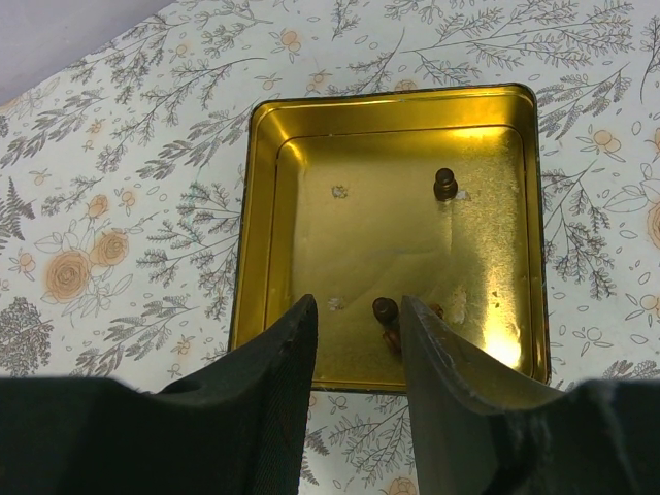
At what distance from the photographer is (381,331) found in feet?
0.916

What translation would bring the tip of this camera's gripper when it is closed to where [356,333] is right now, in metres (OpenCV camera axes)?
(0.007, 0.035, 0.135)

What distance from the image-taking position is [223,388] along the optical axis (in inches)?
2.92

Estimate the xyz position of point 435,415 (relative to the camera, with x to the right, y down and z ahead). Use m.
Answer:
(0.019, 0.030, 0.078)

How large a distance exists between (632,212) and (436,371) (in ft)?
0.807

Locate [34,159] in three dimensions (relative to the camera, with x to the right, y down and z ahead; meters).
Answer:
(-0.247, -0.074, 0.390)

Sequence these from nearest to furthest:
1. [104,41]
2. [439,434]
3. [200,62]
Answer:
[439,434], [200,62], [104,41]

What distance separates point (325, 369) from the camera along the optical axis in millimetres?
284

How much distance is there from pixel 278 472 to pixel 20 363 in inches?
13.80

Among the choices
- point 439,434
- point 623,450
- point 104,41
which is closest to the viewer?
point 623,450

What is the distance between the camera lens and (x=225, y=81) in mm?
358

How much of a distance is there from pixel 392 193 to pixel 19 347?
30.3 centimetres

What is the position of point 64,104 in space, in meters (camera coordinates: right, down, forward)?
(-0.226, -0.122, 0.396)

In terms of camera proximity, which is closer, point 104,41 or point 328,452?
point 328,452

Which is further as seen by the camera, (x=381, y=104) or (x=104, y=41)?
(x=104, y=41)

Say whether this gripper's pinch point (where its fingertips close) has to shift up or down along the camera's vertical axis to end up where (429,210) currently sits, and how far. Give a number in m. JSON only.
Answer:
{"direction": "up", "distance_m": 0.044}

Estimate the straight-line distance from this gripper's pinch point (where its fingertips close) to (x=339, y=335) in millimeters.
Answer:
142

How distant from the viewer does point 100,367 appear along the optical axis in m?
0.329

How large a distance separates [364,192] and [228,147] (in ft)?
0.374

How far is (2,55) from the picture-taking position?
37.9 cm

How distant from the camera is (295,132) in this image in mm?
311

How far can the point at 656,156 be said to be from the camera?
263mm

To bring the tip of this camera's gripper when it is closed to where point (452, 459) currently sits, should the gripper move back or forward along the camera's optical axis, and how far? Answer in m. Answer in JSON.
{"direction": "back", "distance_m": 0.084}

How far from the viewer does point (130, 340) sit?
0.328m

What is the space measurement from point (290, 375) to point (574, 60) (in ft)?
1.001

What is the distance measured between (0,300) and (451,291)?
13.63 inches

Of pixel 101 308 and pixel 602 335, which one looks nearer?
pixel 602 335
